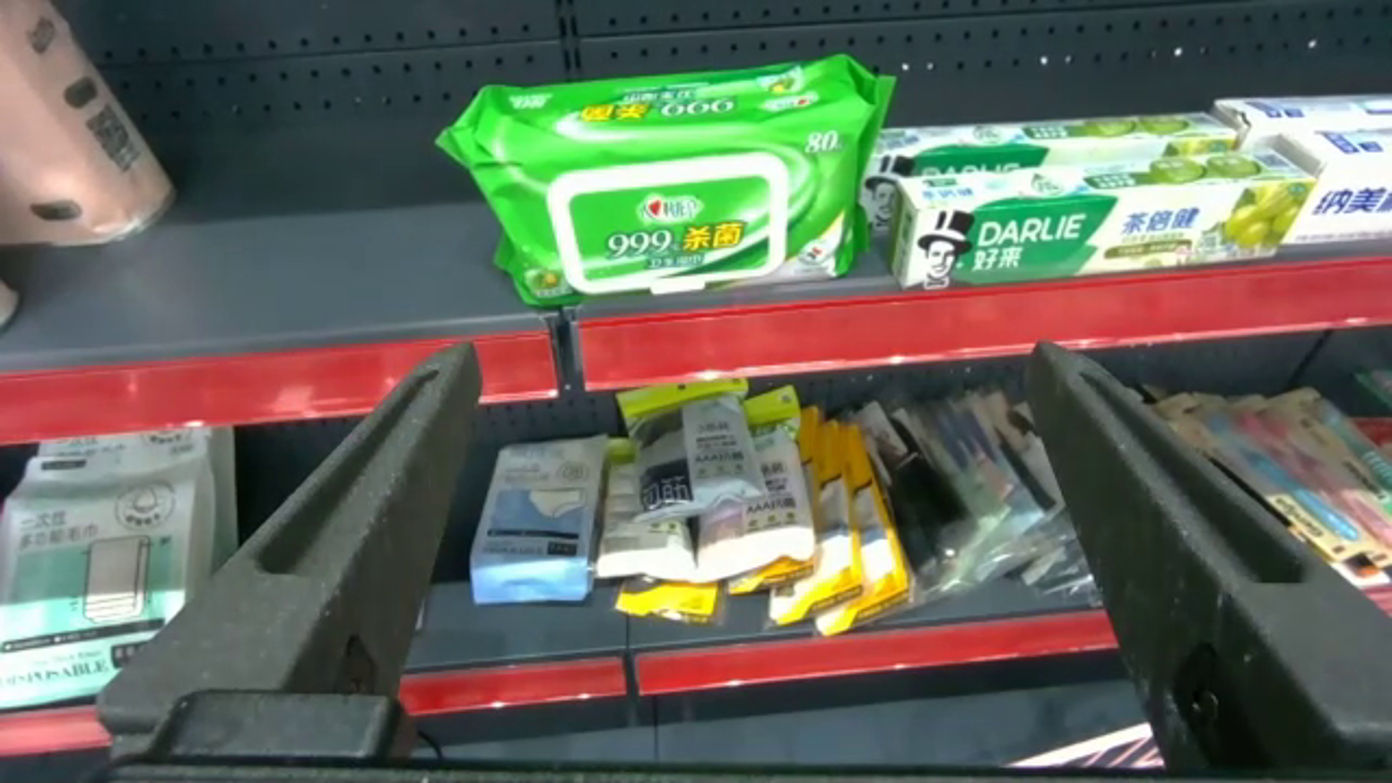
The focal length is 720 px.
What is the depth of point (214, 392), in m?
0.387
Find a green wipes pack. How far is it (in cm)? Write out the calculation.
Pixel: (668, 183)
Opposite edges: (488, 198), (861, 167)
Apparent size = sqrt((861 - 488)**2 + (198 - 167)**2) = 374 px
Actual size ~ 18.0 cm
Depth = focal length * actual size / apparent size = 720 * 18.0 / 374 = 34.7 cm
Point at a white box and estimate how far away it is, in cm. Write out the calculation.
Pixel: (1345, 214)
Opposite edges: (1331, 131), (1335, 239)
Apparent size = sqrt((1335 - 1331)**2 + (239 - 131)**2) = 108 px
Actual size ~ 6.3 cm
Depth = focal length * actual size / apparent size = 720 * 6.3 / 108 = 42.0 cm
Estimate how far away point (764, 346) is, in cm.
39.9
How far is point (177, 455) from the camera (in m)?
0.733
